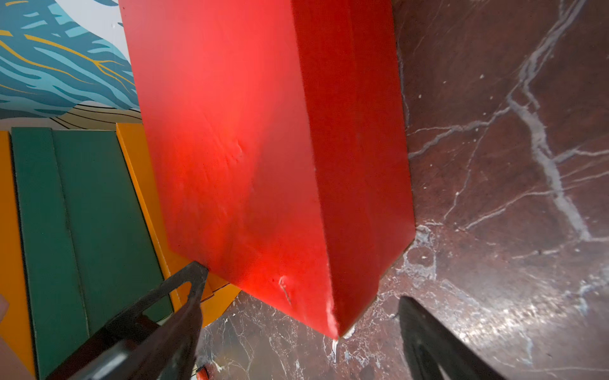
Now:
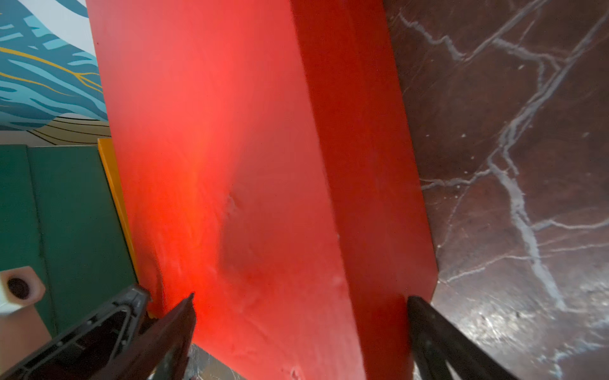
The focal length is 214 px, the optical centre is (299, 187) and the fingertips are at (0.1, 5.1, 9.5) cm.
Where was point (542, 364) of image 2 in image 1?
[566, 300]
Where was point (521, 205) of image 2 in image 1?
[542, 138]
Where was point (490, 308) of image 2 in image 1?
[511, 250]
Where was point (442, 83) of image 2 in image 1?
[459, 26]
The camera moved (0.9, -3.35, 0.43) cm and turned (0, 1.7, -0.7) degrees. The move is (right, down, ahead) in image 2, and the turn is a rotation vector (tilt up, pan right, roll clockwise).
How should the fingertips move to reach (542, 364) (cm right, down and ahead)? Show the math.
Same point in image 1: (566, 300)
Lens distortion: small
Without the rotation = (566, 300) rotated by (0, -1.7, 0.7) degrees = (549, 299)
Shift in y = 299 - 364 = -65 px
Pixels from centre = 299 - 187 = 112 px
Depth = (focal length · move down - pixels from centre · move ahead) / shift = (214 · (-3.35) - 112 · 0.43) / (-65) = (-716.9 - 48.16) / (-65) = -765.06 / (-65) = 11.8 cm
Right of the camera ≈ 13.4 cm
Down from the camera ≈ 9.2 cm
Offset = (right, down, depth) - fingertips = (13.4, 9.2, 11.8) - (0.1, 5.1, 9.5) = (13.3, 4.1, 2.3) cm
Between the fingers? no
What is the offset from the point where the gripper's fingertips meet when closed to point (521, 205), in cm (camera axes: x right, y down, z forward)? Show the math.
Same point in image 1: (542, 138)
Lens distortion: small
Without the rotation = (542, 138) rotated by (0, -1.7, 0.7) degrees = (528, 142)
Shift in y = 142 - 205 = -63 px
Pixels from centre = 142 - 187 = -45 px
Depth = (focal length · move down - pixels from centre · move ahead) / shift = (214 · (-3.35) - (-45) · 0.43) / (-63) = (-716.9 - (-19.35)) / (-63) = -697.55 / (-63) = 11.1 cm
Right of the camera = (x - centre x) · depth / focal length = (521 - 299) · 11.1 / 214 = 11.5 cm
Down from the camera = (y - centre y) · depth / focal length = (205 - 187) · 11.1 / 214 = 0.9 cm
Offset = (right, down, depth) - fingertips = (11.5, 0.9, 11.1) - (0.1, 5.1, 9.5) = (11.4, -4.2, 1.6) cm
Between the fingers? no
